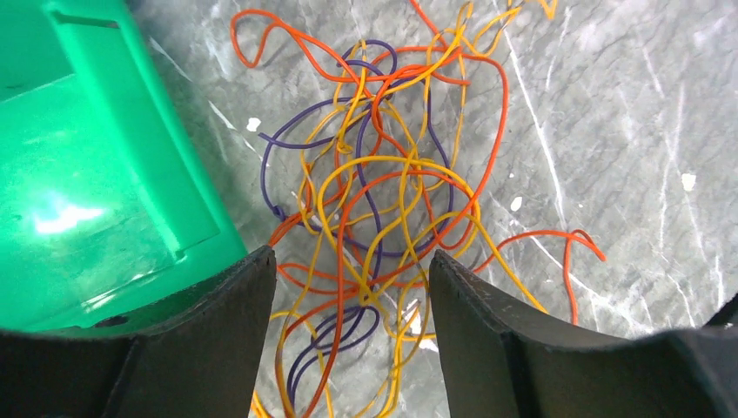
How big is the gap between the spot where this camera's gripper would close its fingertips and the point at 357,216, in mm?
45

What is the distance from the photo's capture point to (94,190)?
173 millimetres

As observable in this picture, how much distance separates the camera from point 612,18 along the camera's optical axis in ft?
0.672

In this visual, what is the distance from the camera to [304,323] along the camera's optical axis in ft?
0.624

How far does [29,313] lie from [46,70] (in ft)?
0.360

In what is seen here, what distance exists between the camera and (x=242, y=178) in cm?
18.4

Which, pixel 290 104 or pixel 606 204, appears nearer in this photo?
pixel 290 104

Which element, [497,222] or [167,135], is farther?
[497,222]

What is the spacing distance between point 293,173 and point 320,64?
56 mm

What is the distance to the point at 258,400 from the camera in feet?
0.619

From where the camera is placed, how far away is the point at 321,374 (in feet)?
0.632

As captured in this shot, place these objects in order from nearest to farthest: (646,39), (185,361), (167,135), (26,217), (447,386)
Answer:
(185,361)
(447,386)
(167,135)
(26,217)
(646,39)

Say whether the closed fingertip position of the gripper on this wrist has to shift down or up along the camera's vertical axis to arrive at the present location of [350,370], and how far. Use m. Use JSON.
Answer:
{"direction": "down", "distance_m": 0.065}

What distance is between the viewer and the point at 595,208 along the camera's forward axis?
20.8 centimetres

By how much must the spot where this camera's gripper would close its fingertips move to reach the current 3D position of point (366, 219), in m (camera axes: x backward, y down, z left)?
(-0.043, -0.013, -0.005)

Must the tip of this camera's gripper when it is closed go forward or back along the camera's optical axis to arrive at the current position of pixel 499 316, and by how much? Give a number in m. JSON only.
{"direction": "back", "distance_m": 0.067}

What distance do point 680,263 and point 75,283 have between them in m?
0.322

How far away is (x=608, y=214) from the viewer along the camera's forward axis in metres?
0.209

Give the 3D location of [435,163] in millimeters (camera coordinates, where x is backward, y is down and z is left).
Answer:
(-194, -25, -35)

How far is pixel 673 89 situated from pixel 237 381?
10.36 inches

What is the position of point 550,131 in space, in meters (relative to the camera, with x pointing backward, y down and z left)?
(-0.203, -0.043, -0.099)

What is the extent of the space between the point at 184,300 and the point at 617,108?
9.11 inches

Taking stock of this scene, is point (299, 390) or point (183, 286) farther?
point (299, 390)

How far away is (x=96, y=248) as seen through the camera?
0.174 metres

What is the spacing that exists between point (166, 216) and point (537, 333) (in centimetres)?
12.7

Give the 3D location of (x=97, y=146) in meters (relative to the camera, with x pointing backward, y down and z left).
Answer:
(-0.173, -0.030, 0.126)

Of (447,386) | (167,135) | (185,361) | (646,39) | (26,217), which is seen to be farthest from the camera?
(646,39)
